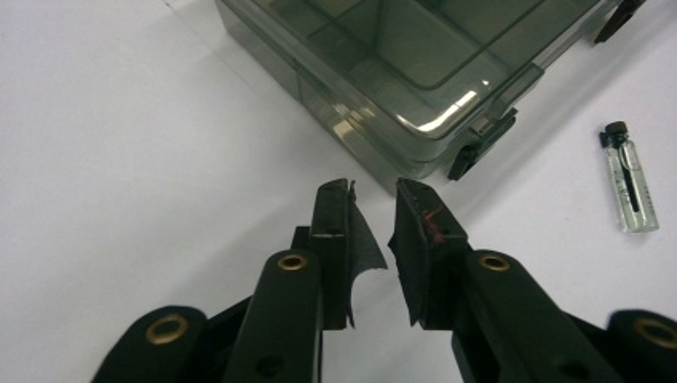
Please report the distance between the lens and the spot at pixel 283,201. -> ~149 millimetres
Estimate the distance from the camera to the spot at pixel 253,184. -> ~151 millimetres
Order the box seen at 399,64 and the spot at pixel 364,153 by distance to the camera: which is closest? -> The box seen at 399,64
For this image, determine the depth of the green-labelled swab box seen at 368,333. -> Not visible
